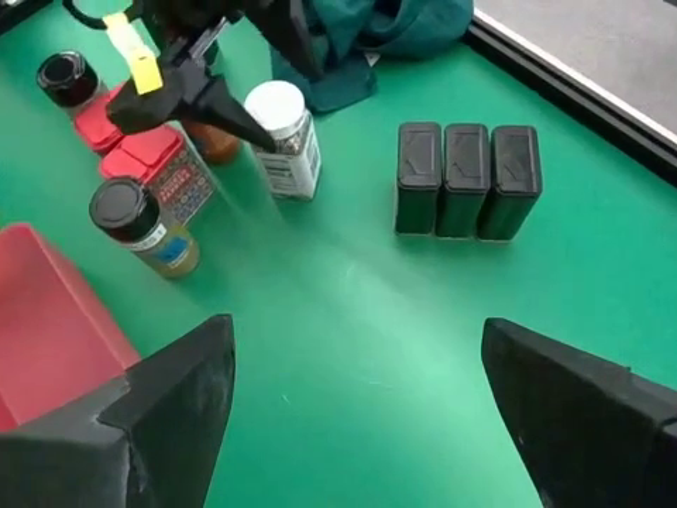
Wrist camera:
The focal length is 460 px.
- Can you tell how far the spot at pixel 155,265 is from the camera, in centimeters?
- 37.4 cm
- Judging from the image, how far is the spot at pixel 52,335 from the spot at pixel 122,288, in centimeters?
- 7.0 cm
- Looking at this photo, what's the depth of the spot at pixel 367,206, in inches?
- 16.4 in
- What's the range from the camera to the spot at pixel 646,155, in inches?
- 15.9 in
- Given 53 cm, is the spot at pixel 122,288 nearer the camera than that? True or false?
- true
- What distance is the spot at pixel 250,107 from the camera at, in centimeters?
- 33.6 cm
